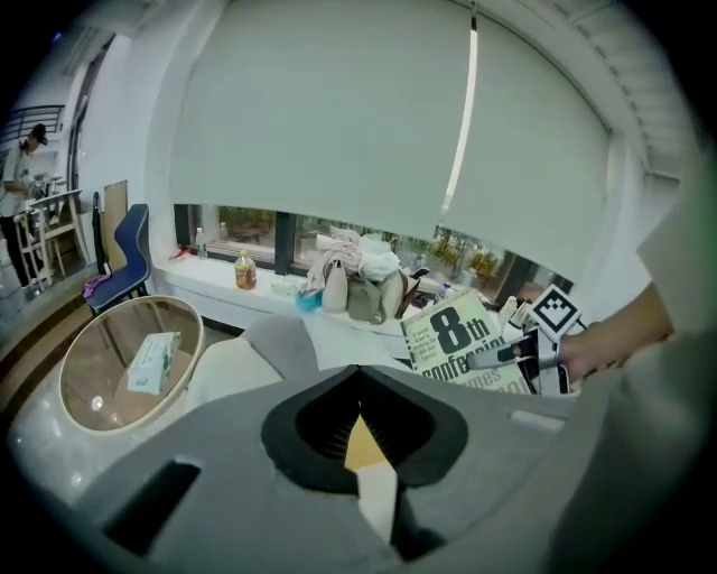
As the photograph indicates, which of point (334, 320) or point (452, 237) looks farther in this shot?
point (452, 237)

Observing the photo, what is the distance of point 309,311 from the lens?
0.774 metres

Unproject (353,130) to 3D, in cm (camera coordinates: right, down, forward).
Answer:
(-2.3, -70.4, 62.9)

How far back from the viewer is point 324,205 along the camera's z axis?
2.570 ft

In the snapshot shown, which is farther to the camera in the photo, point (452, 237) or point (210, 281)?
point (452, 237)

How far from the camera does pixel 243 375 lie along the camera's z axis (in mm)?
393

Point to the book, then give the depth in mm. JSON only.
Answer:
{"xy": [459, 338], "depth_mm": 268}

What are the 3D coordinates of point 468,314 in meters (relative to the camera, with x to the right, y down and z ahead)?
(0.203, 0.059, 0.277)

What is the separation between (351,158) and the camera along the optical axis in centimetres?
68.8

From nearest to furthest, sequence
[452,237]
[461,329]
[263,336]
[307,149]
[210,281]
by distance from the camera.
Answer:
[461,329] < [263,336] < [307,149] < [210,281] < [452,237]

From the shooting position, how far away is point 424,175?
2.338 feet

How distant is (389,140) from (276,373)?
107.5cm

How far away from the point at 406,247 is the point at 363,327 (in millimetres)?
768

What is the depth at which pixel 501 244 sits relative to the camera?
33.25 inches

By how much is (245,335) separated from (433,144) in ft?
3.759

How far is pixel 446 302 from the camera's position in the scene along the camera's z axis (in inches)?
12.52

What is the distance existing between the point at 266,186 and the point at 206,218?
32.14 inches

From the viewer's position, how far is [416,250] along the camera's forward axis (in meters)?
1.286
